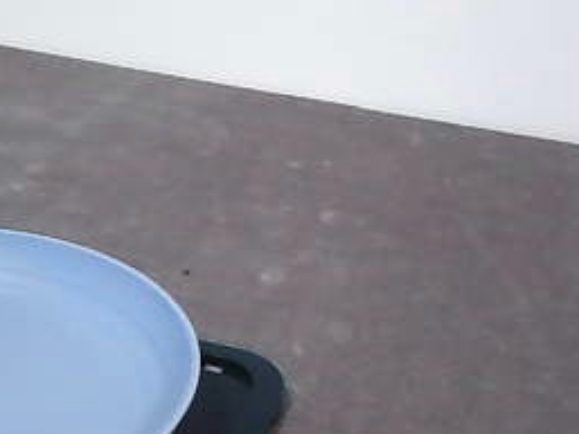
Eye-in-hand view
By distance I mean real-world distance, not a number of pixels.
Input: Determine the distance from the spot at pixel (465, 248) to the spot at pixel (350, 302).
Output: Approximately 0.099m.
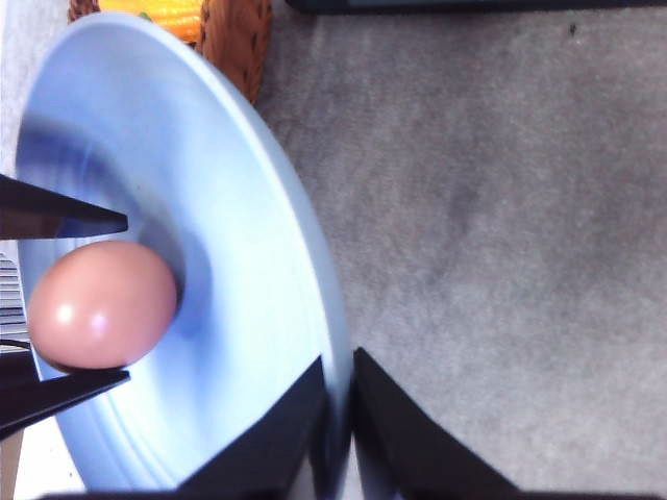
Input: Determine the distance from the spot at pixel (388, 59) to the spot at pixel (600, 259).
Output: Approximately 0.148m.
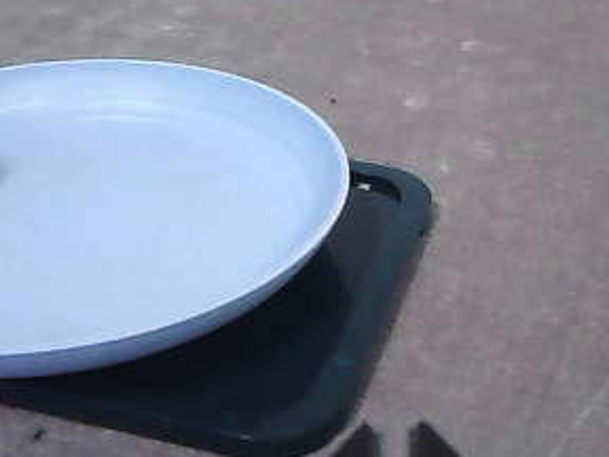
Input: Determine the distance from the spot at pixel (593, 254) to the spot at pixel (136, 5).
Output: Approximately 0.324m.
